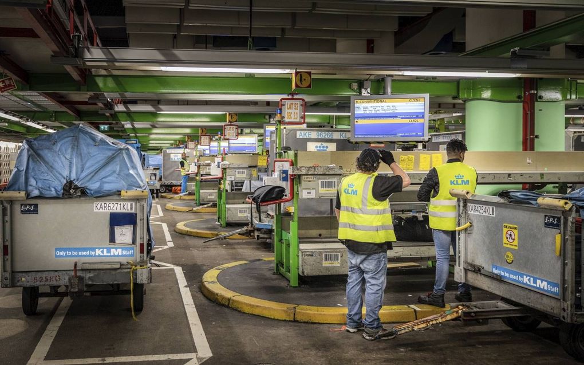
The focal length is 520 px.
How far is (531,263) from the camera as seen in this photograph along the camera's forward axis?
16.1 feet

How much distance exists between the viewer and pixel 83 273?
6.37 m

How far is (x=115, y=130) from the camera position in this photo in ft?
92.8

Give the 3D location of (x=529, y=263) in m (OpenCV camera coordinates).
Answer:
(2.28, 0.77, 4.94)

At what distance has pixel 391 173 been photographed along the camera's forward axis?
8281 mm

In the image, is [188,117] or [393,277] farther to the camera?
[188,117]

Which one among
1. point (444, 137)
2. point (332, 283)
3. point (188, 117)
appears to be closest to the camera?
point (332, 283)

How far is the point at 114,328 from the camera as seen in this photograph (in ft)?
20.9

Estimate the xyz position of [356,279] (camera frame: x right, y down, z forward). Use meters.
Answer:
(0.74, 1.11, 5.89)

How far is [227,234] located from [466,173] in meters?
6.36

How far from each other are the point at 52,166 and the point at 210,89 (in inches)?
285

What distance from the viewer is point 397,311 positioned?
6.58m

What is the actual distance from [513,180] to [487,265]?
3.08m

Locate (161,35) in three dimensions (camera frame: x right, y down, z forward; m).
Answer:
(-3.09, -3.47, 12.20)

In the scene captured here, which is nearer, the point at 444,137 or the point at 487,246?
the point at 487,246

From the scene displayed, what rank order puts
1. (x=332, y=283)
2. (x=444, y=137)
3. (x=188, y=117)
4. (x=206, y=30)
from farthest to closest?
(x=188, y=117), (x=444, y=137), (x=206, y=30), (x=332, y=283)

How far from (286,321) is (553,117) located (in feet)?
29.4

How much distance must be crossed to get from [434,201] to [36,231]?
503 cm

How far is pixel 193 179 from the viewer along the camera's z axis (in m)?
33.1

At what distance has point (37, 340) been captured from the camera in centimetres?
588

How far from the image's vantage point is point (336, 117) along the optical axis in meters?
21.2

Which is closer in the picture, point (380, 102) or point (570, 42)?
point (380, 102)

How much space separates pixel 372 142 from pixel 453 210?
333 cm
